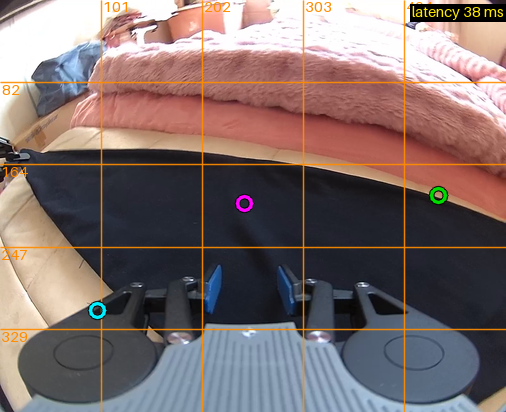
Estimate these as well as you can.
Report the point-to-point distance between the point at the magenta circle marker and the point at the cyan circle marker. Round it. roughly 18 centimeters
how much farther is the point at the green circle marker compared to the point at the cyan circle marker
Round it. roughly 17 centimeters
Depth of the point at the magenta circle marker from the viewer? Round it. roughly 23 centimeters
